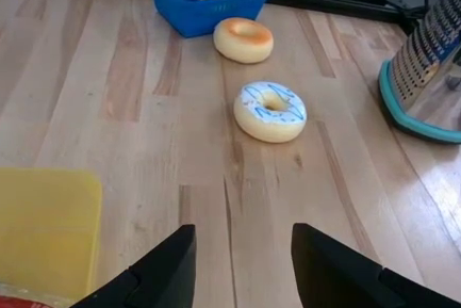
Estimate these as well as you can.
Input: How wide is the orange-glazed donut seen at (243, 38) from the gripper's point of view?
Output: 8.2 cm.
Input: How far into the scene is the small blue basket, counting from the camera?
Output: 46.3 cm.
